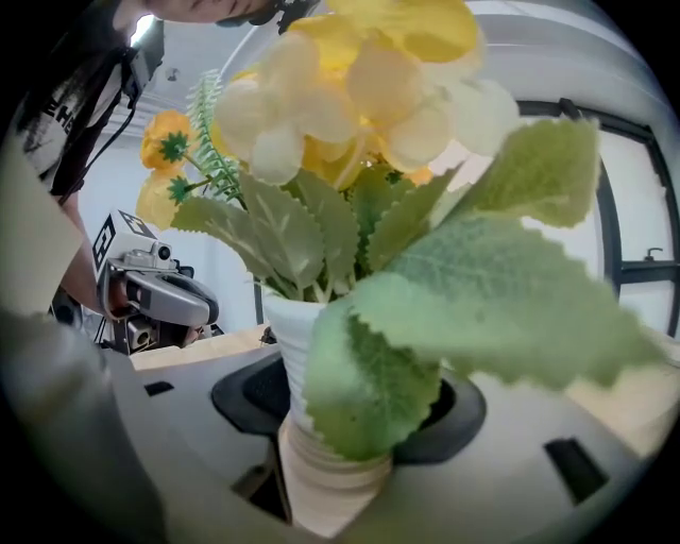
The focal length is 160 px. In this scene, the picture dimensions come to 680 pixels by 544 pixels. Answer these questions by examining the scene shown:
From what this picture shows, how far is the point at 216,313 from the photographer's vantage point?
0.12m

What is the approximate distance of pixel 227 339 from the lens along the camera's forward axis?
1.272 feet

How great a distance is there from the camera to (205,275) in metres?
1.56

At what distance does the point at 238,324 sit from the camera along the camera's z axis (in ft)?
5.09

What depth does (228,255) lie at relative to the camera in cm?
150.6

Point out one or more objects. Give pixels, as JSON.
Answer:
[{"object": "white vase", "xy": [290, 338]}]
